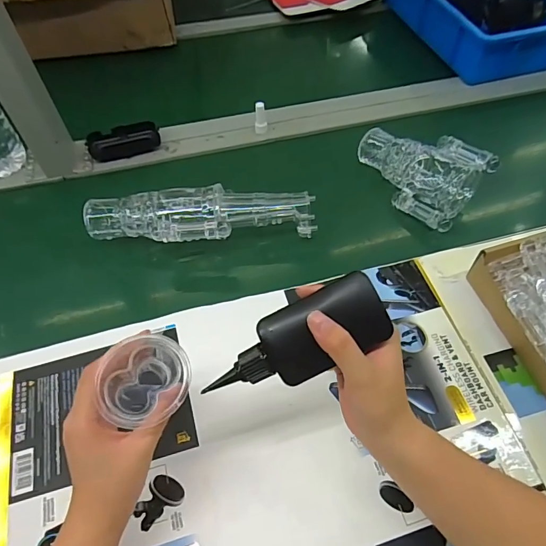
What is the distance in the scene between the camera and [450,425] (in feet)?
1.387

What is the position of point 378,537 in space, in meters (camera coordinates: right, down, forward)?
(0.098, 0.247, 0.360)

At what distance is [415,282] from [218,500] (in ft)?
1.155

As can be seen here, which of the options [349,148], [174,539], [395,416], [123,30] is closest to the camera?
[395,416]

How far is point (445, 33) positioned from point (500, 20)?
10.0 centimetres

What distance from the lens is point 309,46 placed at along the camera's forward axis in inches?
39.84

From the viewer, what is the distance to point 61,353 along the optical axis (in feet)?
1.623

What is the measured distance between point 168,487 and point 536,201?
1.589m

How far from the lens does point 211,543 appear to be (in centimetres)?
36.2

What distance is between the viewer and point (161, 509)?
0.382 meters

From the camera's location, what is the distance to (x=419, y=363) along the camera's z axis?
0.467 meters

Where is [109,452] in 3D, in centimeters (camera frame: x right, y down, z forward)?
(-12.0, 13.3, 30.1)

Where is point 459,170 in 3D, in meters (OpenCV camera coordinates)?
(0.259, -0.139, 0.576)

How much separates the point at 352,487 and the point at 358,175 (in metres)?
0.478

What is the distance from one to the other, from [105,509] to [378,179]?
1.892ft

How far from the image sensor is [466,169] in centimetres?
57.4

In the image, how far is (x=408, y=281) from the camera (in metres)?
0.536

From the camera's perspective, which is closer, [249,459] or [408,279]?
[249,459]

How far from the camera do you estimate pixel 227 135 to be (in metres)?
0.729

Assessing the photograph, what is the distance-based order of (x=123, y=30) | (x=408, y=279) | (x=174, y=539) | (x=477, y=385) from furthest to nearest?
(x=123, y=30) → (x=408, y=279) → (x=477, y=385) → (x=174, y=539)

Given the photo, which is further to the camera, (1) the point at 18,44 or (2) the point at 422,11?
(2) the point at 422,11

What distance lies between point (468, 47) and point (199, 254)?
2.038ft

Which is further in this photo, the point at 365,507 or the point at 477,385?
the point at 477,385
